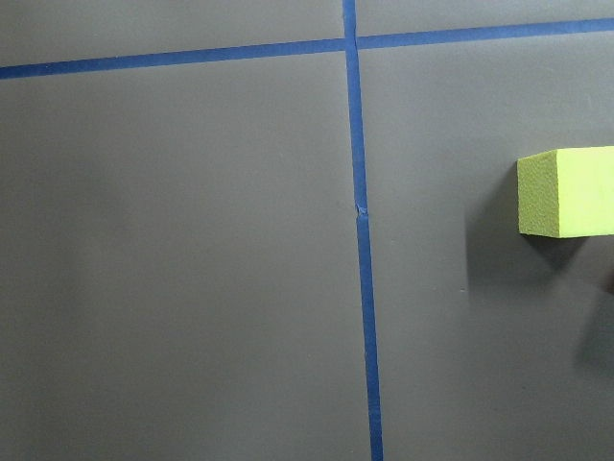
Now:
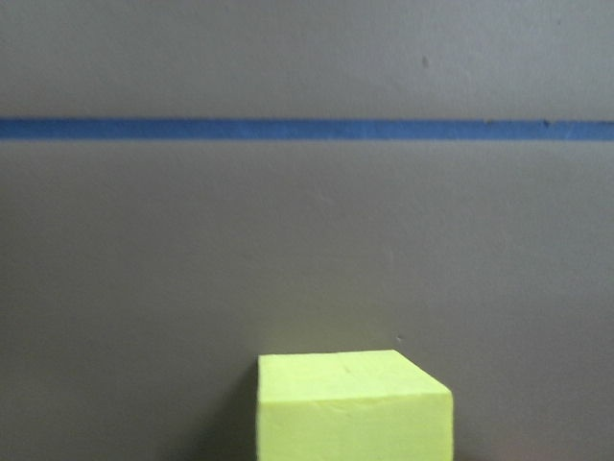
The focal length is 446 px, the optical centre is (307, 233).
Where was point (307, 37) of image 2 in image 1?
out of view
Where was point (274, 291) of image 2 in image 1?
[523, 124]
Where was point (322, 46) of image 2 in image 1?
out of view
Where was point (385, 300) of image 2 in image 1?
[586, 127]
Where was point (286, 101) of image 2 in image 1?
[526, 13]
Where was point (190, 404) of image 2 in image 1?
[478, 187]
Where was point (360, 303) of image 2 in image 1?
[572, 129]
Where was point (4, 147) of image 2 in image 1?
[374, 52]
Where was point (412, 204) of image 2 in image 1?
[602, 70]
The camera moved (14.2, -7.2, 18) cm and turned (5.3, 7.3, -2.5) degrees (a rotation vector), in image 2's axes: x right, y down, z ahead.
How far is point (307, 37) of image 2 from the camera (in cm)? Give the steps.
Same point in image 1: out of view, so can't triangulate
Depth ~ 20.6 cm
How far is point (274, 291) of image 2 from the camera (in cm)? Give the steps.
Same point in image 1: (523, 124)
Lens distortion: small
Without the rotation = (523, 124) rotated by (-5.3, -7.3, 2.5) degrees = (457, 179)
Shift in x = 457 - 274 = 183 px
Pixels from centre = 457 - 307 = 150 px
Depth = (focal length * move right - pixels from centre * move ahead) / shift = (446 * 14.2 - 150 * 18) / 183 = (6333.2 - 2700) / 183 = 3633.2 / 183 = 19.9 cm
